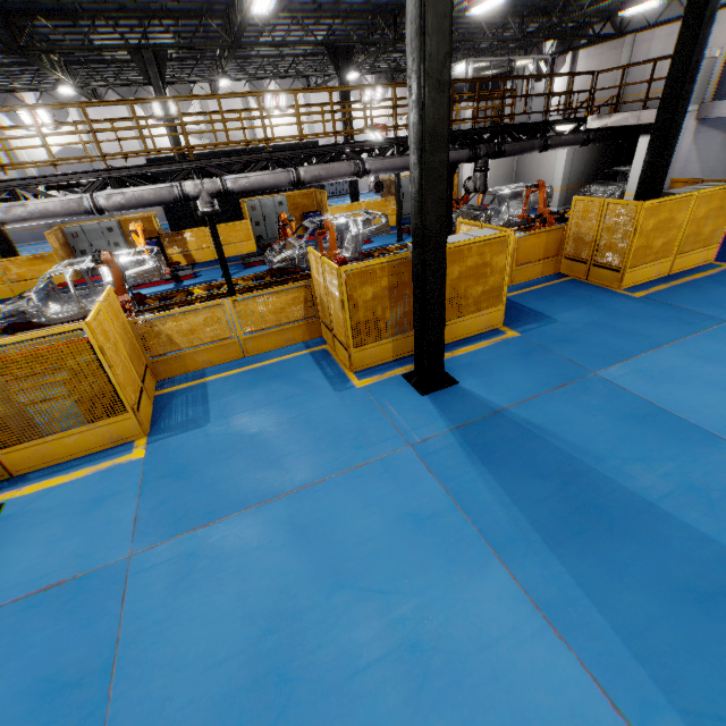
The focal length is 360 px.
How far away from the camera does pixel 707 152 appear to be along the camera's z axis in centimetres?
1190

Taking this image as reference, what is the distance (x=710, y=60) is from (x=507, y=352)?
10733 mm

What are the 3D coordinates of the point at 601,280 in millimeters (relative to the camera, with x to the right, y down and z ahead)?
(6866, -2365, 10438)

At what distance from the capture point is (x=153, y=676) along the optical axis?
345cm

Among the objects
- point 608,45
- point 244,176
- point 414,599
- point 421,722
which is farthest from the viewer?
point 608,45

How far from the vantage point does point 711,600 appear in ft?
11.7

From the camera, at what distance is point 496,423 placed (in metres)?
5.96

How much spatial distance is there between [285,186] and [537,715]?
11.2 metres

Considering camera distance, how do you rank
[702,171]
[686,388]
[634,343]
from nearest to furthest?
1. [686,388]
2. [634,343]
3. [702,171]

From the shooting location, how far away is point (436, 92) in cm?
467

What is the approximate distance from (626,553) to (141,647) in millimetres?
5229

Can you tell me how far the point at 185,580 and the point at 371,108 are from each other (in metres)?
12.1

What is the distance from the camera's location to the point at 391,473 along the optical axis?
5.28 m

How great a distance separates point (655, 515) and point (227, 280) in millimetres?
11094

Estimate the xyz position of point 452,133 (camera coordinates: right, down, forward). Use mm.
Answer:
(2904, -7490, 11836)

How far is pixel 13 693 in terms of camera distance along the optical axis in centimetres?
344

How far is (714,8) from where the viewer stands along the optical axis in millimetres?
7523

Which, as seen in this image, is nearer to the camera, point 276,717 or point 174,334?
point 276,717

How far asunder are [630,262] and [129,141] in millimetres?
32687

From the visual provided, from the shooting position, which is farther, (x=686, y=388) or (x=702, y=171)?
(x=702, y=171)

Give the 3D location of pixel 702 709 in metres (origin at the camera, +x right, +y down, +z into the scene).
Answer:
(2.73, 2.79, 2.92)

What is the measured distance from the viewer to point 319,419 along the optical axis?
649 centimetres

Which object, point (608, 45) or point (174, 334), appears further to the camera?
point (608, 45)
